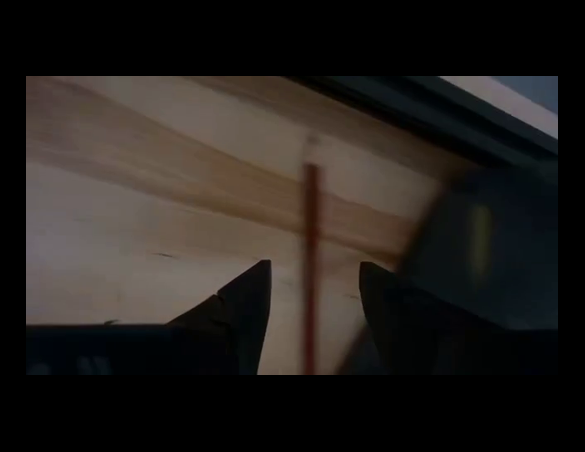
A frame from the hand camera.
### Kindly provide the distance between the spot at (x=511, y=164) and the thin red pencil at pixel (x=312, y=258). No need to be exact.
11 cm

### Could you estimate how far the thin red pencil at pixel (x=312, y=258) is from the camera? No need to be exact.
14 cm

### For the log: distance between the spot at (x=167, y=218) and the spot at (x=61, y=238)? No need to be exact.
4 cm

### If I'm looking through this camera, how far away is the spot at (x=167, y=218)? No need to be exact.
12 cm

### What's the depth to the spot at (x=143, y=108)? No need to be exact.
11 cm

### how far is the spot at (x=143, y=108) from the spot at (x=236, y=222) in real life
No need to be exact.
6 cm

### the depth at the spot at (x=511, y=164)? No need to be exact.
14 cm

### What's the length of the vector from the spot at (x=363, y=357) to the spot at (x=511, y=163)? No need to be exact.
14 cm

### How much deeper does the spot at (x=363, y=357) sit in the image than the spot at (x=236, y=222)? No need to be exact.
3 cm

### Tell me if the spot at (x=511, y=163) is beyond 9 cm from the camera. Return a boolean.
true

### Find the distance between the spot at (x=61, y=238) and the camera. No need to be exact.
12 cm

